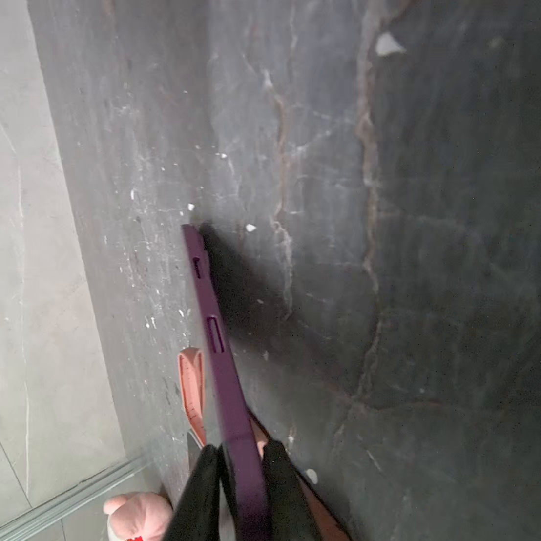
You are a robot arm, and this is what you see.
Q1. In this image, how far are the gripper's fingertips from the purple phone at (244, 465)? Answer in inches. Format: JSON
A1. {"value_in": 0.8}

